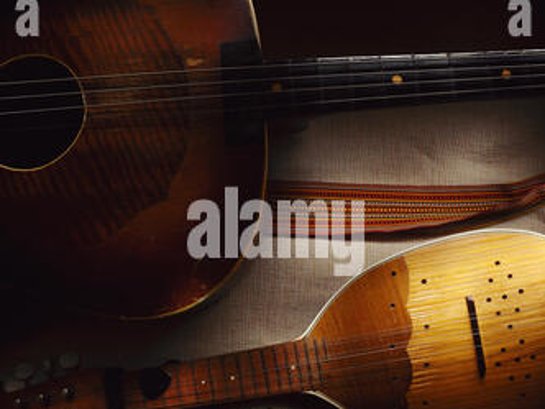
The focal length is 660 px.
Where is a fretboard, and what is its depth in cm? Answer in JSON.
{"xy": [233, 378], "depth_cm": 57.4}
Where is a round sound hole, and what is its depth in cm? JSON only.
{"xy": [27, 112], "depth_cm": 56.4}
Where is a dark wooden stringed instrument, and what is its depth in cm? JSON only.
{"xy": [376, 349], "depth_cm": 57.8}
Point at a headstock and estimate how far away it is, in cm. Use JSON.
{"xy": [41, 403], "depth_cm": 56.4}
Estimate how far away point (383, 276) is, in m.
0.59
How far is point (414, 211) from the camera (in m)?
0.63
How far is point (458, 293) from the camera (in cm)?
58.5
